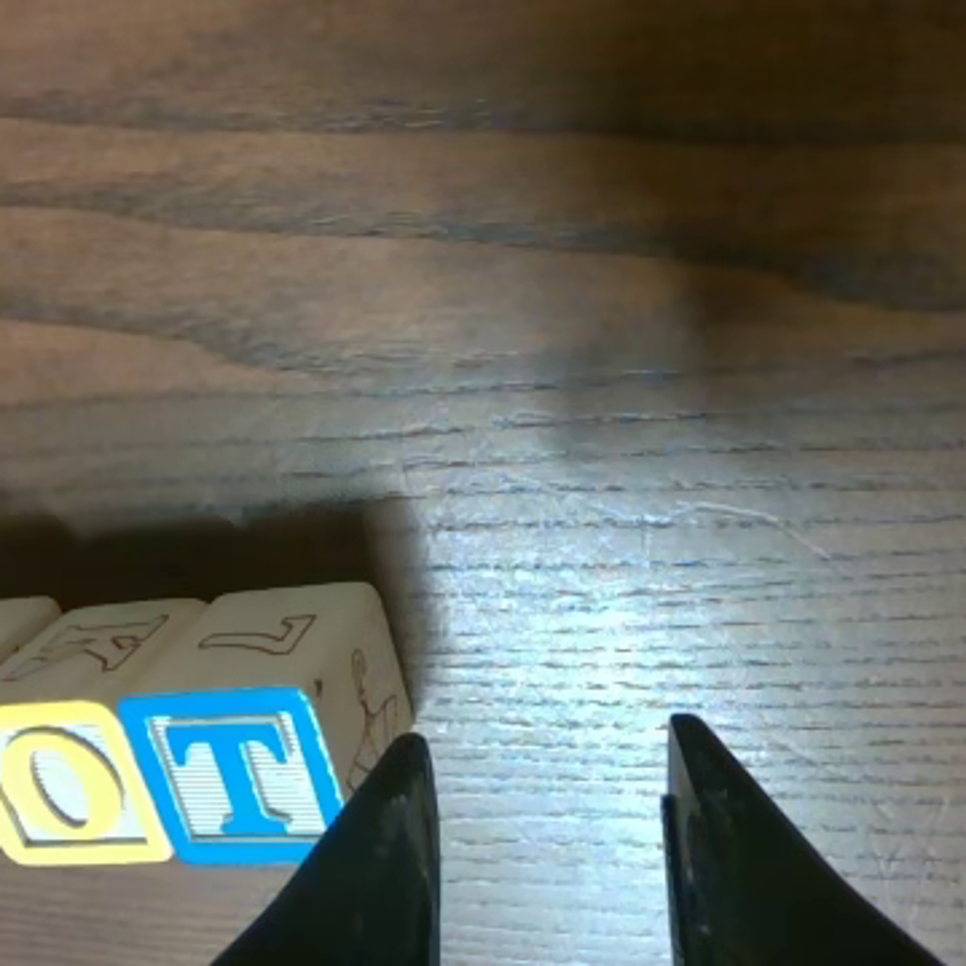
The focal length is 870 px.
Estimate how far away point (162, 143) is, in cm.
12.2
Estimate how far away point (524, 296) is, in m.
0.122
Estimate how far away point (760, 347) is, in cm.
11.9
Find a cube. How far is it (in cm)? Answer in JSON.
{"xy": [30, 725], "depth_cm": 12.5}
